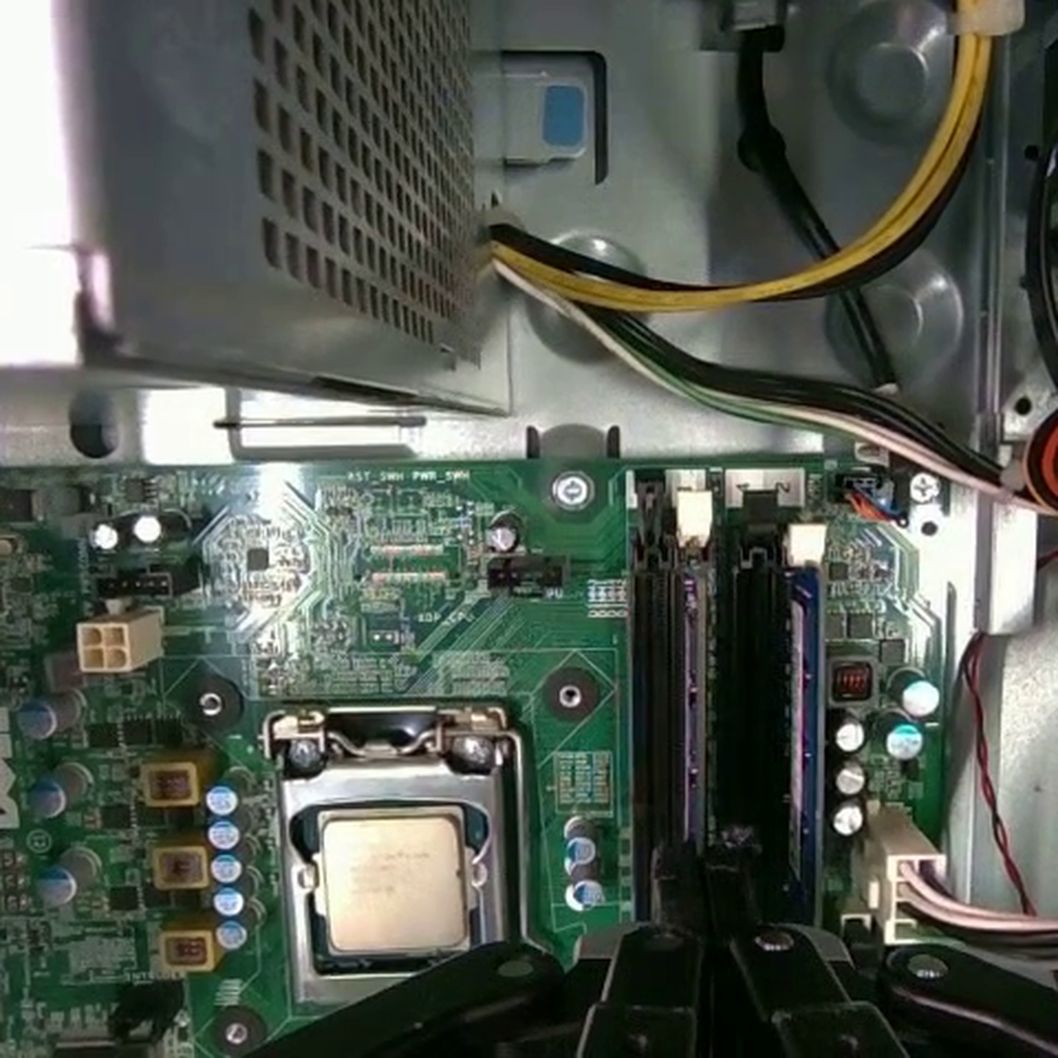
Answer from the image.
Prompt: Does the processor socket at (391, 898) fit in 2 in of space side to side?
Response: yep

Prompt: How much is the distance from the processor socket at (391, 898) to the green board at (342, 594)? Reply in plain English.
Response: Around 2.6 in.

